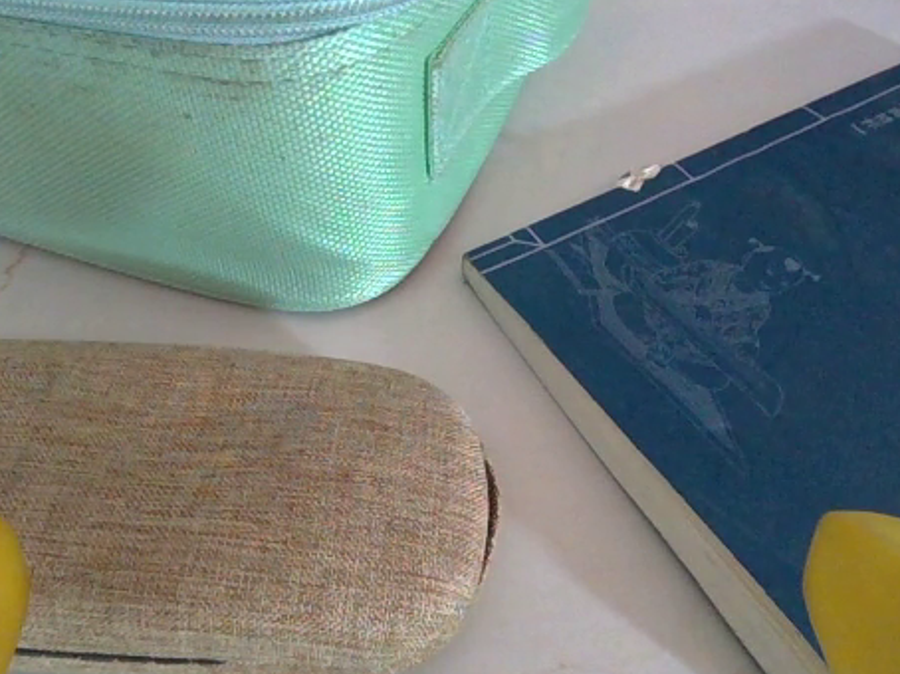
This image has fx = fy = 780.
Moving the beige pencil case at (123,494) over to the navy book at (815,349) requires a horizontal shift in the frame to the right.
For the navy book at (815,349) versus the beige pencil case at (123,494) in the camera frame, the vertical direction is up.
